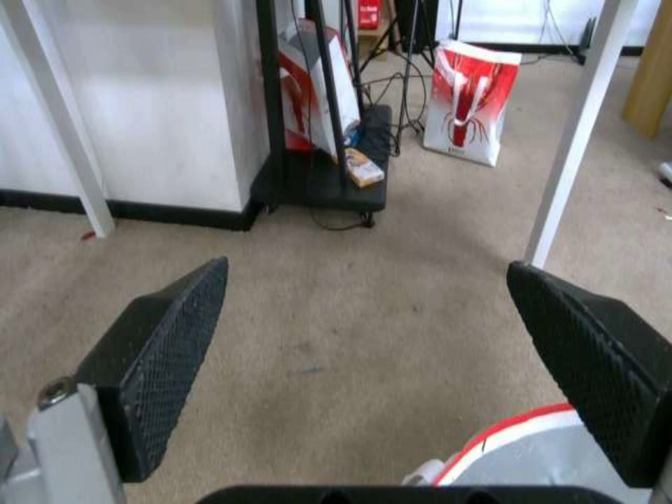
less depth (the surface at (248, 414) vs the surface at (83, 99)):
the surface at (248, 414)
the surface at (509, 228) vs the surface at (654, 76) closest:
the surface at (509, 228)
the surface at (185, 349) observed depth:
89 millimetres
